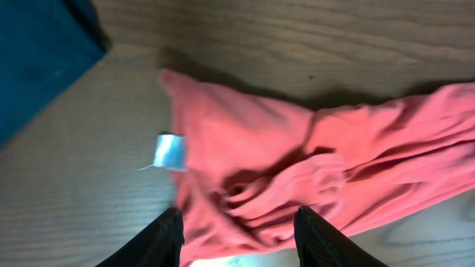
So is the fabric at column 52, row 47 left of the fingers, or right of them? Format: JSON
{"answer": "left"}
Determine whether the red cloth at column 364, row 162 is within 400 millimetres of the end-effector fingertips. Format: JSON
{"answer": true}
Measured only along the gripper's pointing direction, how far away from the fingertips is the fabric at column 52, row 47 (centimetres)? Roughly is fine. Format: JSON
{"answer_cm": 12}
